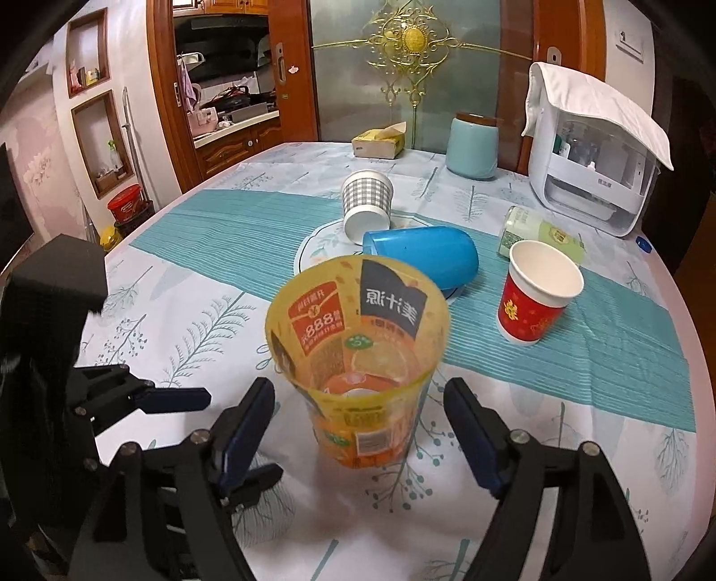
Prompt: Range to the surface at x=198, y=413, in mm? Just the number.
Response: 186

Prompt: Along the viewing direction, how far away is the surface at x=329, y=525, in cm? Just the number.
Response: 13.4

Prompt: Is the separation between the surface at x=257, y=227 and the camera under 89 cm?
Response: yep

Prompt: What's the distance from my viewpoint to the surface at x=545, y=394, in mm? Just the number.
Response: 185

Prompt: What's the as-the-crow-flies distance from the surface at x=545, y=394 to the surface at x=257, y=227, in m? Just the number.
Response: 0.410

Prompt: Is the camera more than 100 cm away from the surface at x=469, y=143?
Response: nope

